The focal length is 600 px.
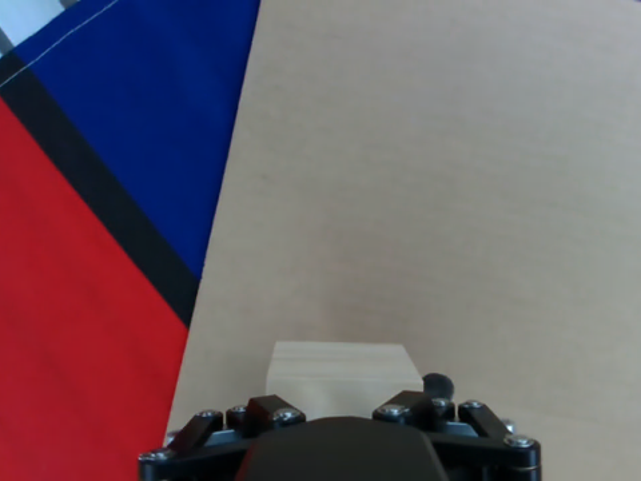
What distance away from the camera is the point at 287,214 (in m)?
0.316

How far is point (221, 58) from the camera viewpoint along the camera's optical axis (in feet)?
1.020

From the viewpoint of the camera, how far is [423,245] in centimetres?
32.0

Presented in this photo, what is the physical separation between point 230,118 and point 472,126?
0.416 feet

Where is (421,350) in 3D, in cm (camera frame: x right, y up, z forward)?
(5.4, -5.9, 32.2)

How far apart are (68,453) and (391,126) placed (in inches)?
9.39

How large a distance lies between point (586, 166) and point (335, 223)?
0.458ft

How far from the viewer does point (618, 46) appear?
0.320m

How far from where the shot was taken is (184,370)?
1.037ft

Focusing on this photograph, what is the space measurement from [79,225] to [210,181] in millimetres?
69

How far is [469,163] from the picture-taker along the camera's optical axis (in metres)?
0.319

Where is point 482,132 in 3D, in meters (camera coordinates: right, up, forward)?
(0.086, 0.057, 0.319)

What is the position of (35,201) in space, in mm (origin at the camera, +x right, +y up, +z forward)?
(-142, 20, 309)

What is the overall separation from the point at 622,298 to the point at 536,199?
74 mm

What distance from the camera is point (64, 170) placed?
30.9 centimetres

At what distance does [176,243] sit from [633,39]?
26.6cm

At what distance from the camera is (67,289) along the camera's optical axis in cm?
31.2

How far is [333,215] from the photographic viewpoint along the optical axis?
0.317 metres
